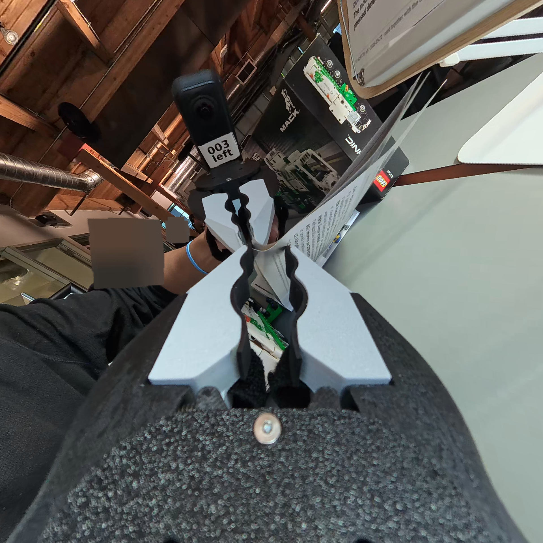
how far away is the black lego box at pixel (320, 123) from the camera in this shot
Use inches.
10.5 inches

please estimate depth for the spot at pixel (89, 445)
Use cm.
5.1 centimetres

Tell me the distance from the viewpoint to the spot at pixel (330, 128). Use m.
0.271 metres

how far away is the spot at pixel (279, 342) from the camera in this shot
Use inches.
8.5 inches

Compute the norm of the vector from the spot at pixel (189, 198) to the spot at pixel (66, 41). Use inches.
174.0 inches

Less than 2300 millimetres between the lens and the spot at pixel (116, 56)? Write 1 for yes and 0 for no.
0

